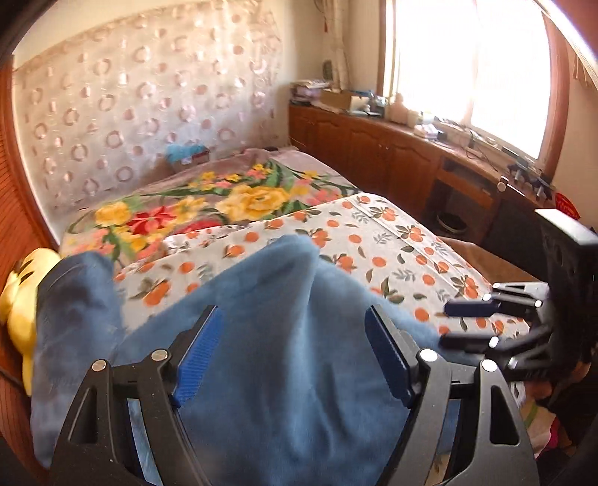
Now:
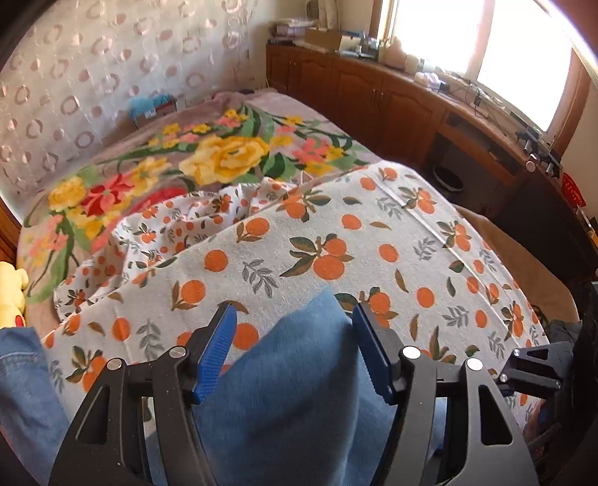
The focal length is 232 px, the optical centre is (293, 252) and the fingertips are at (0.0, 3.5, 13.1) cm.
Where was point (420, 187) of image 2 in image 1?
[387, 207]
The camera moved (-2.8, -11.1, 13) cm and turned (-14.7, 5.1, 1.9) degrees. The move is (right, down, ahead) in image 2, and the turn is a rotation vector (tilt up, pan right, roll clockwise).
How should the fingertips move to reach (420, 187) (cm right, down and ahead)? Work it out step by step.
Match in image 1: (387, 207)
Lens distortion: too large to triangulate
Depth: about 26.8 cm
Right of the camera: about 17.0 cm
Down from the camera: about -8.7 cm
From the fingertips = (right, down, depth) - fingertips = (17.0, -8.7, 26.8) - (0.0, 3.5, 13.1) = (17.0, -12.2, 13.7) cm
Between the fingers? no
